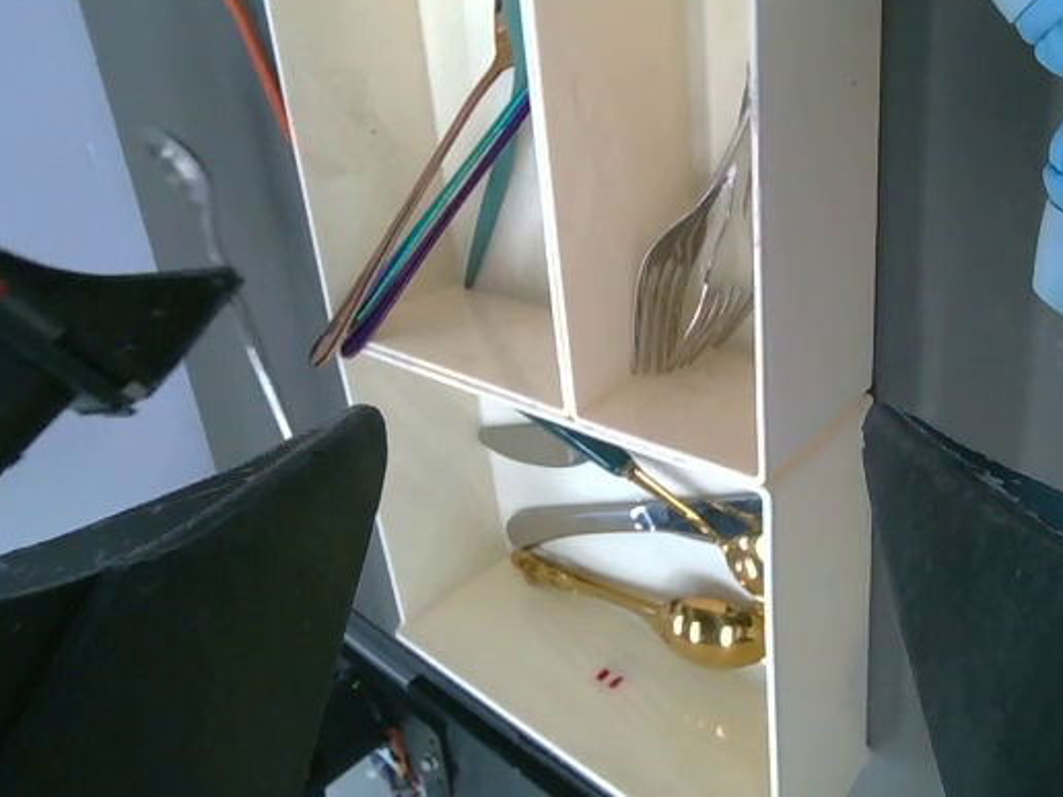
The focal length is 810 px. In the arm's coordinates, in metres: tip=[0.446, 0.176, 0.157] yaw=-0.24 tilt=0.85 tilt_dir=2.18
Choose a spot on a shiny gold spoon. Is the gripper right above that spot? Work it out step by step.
Shiny gold spoon: at (713, 633)
Where the gripper would land: (914, 260)
Error right in the image ≈ -0.061 m
Error up in the image ≈ -0.175 m
Image right, in the arm's axes = (cos(yaw), sin(yaw)) = (cos(-0.24), sin(-0.24)) = (0.971, -0.238)
Image up, in the arm's axes = (-sin(yaw), cos(yaw)) = (0.238, 0.971)
Move = error right × image right + error up × image up = -0.061 × (0.971, -0.238) + (-0.175) × (0.238, 0.971) = (-0.101, -0.155) m
Goal = tip + move = (0.446, 0.176) + (-0.101, -0.155) = (0.345, 0.021) m
Length of the move = √((-0.101)² + (-0.155)²) = 0.185 m
Lined up (within 0.02 m)? 0.185 ≥ 0.02, so no
